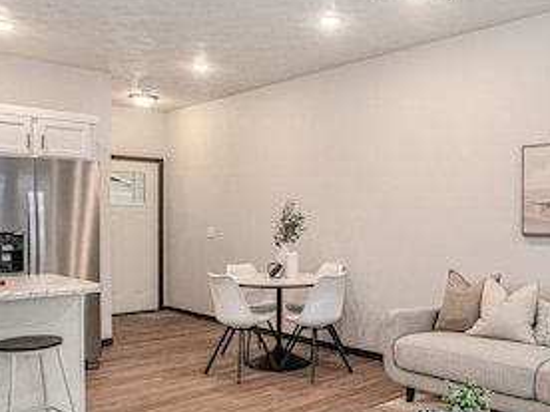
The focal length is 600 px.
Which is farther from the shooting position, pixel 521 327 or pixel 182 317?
pixel 182 317

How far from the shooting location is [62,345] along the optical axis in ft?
12.2

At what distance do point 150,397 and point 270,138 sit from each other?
3.18 m

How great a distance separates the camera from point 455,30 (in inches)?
184

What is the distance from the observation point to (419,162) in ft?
16.7

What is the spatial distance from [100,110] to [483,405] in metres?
5.09

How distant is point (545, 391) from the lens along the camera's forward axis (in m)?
3.20

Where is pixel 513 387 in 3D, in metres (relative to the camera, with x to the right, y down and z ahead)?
(1.43, 1.09, 3.38)

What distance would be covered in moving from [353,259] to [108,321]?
2672 millimetres

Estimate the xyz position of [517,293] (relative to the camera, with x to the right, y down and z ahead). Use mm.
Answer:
(1683, 609, 3916)

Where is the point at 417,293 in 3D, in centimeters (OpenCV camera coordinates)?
(126, 77, 508)

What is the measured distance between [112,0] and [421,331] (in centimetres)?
319

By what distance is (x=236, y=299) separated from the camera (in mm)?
4990

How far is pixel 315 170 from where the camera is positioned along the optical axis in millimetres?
6141

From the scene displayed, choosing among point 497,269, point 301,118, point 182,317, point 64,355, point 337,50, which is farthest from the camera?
point 182,317

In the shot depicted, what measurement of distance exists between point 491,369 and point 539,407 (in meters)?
0.36

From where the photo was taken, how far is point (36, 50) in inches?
226

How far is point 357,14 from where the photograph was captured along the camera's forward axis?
438cm

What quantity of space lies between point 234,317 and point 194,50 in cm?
238

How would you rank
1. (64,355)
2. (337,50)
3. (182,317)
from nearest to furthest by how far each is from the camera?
(64,355) → (337,50) → (182,317)

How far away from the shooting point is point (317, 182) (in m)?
6.12

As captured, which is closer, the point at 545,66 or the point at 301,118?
the point at 545,66
